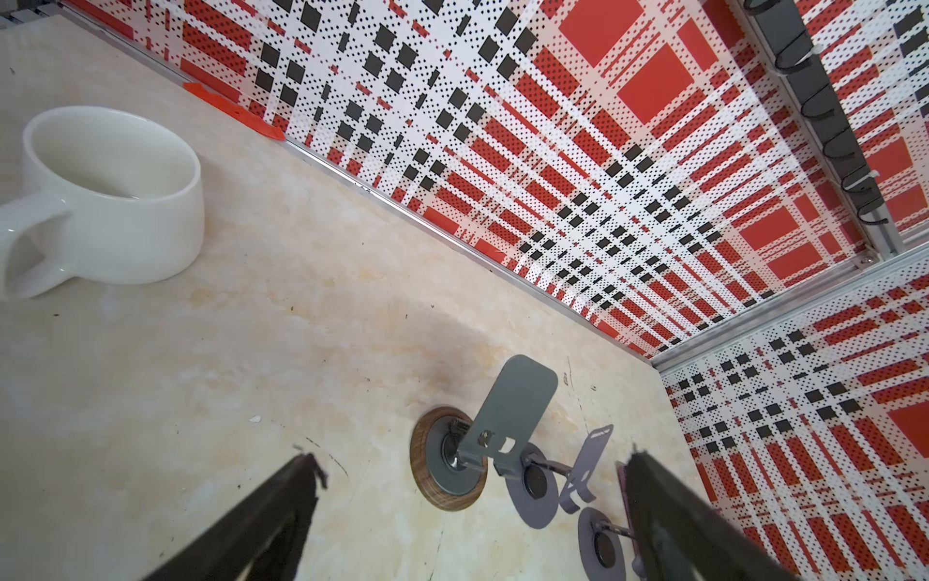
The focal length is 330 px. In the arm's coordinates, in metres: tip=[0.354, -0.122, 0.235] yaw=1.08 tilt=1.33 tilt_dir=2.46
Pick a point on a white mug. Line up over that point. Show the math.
White mug: at (108, 210)
Where the gripper would land: (271, 572)
Offset right in the image ≈ -0.175 m
Offset up in the image ≈ 0.142 m
Image right, in the arm's axes = (cos(yaw), sin(yaw)) = (cos(1.08), sin(1.08)) = (0.471, 0.882)
Image up, in the arm's axes = (-sin(yaw), cos(yaw)) = (-0.882, 0.471)
Move = offset right × image right + offset up × image up = -0.175 × (0.471, 0.882) + 0.142 × (-0.882, 0.471) = (-0.208, -0.087) m
Goal = tip + move = (0.354, -0.122) + (-0.208, -0.087) = (0.146, -0.209) m
Length of the move = √((-0.208)² + (-0.087)²) = 0.225 m
Lined up already (within 0.02 m)? 0.225 ≥ 0.02, so no
